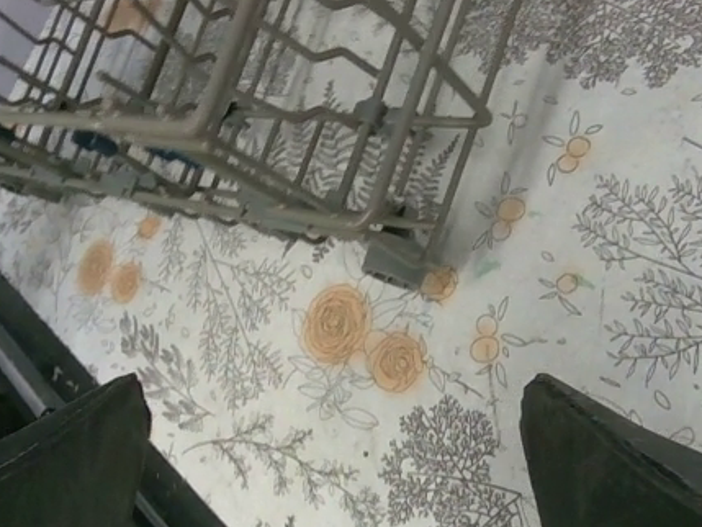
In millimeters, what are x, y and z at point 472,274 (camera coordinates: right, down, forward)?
(52, 5, 306)

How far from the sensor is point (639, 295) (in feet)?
0.860

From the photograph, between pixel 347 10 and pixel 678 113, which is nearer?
pixel 678 113

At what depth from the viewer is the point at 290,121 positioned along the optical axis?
38.8cm

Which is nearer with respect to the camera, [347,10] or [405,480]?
[405,480]

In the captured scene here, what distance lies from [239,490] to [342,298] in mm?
107

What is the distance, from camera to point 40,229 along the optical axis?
0.536 m

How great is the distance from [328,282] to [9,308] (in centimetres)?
31.5

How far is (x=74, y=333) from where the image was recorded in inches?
18.39

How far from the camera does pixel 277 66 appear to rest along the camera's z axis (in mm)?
428

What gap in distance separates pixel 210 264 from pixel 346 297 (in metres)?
0.104

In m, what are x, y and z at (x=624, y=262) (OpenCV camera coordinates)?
(0.103, 0.000, 0.269)

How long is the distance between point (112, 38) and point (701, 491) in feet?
1.840

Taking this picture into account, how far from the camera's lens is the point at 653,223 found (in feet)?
0.878

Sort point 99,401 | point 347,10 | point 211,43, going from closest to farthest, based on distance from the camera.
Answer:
point 99,401
point 347,10
point 211,43

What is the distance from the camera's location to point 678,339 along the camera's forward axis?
9.81 inches

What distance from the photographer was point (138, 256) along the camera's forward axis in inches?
17.79

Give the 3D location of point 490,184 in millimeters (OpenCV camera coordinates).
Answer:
(61, -34, 314)

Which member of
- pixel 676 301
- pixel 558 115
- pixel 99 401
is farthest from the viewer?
pixel 558 115

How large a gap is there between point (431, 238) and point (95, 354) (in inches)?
9.70

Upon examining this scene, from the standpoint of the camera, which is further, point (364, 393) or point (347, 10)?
point (347, 10)

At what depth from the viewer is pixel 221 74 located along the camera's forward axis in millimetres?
175

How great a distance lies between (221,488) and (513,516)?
155 millimetres
